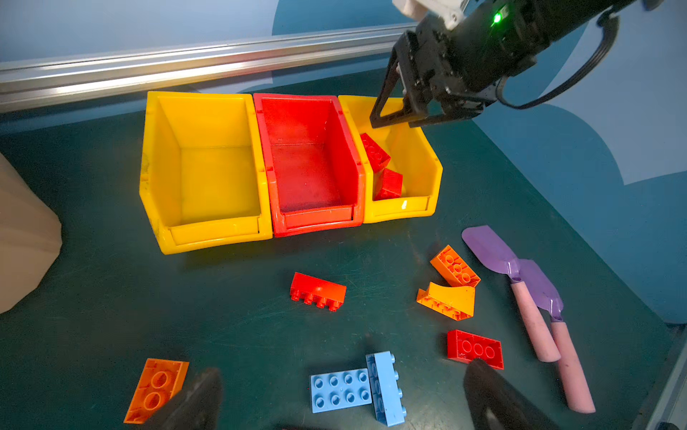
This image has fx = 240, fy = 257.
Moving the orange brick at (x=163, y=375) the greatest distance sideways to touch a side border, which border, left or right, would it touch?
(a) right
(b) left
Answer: (a) right
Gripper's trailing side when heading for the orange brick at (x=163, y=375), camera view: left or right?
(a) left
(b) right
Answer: (b) right
